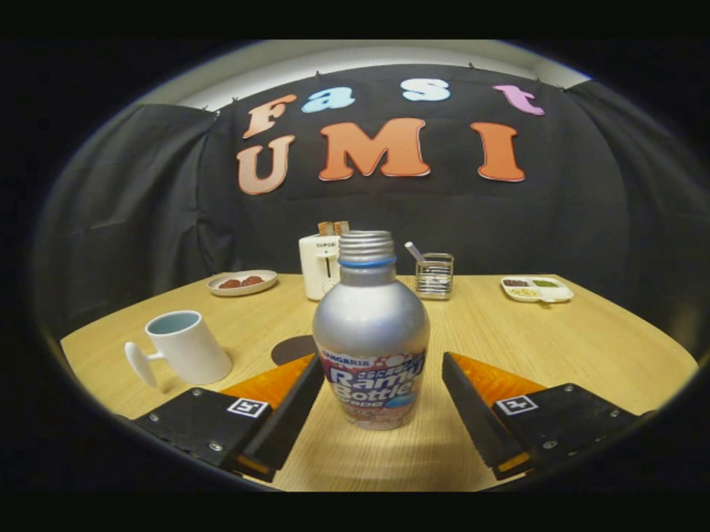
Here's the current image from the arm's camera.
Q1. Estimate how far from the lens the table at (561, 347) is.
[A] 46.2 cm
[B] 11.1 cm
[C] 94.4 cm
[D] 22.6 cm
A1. [D]

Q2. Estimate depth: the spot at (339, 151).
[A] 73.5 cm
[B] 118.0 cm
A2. [A]

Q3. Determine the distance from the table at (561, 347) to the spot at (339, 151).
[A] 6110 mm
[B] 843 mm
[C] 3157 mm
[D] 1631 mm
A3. [B]

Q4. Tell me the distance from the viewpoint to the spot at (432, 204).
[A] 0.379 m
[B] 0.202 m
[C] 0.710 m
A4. [C]

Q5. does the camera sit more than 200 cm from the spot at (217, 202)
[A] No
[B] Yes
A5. [A]

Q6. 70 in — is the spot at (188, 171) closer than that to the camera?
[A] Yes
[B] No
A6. [A]

